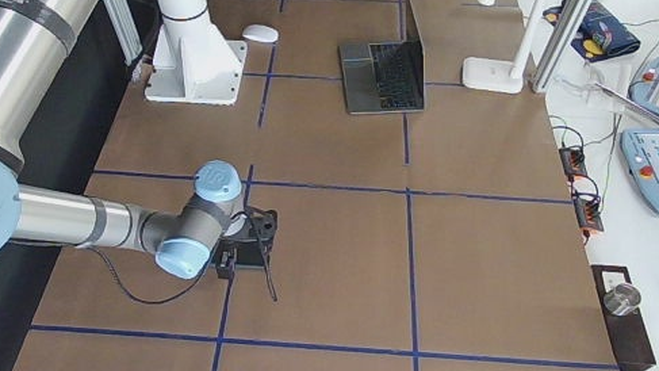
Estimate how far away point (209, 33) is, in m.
1.344
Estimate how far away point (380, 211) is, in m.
1.201
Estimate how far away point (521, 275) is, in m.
1.109
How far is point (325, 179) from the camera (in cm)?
126.0
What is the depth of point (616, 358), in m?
1.005
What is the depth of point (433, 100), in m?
1.419
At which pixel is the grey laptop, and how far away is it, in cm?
(379, 77), 146.6 cm
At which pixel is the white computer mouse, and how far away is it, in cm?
(255, 33), 156.4 cm
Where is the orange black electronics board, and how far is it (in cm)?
(587, 207), 128.9 cm
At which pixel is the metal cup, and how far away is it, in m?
(624, 298), 1.089 m
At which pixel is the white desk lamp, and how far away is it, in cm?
(491, 75), 144.9 cm
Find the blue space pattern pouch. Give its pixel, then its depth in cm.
(600, 33), 172.5 cm
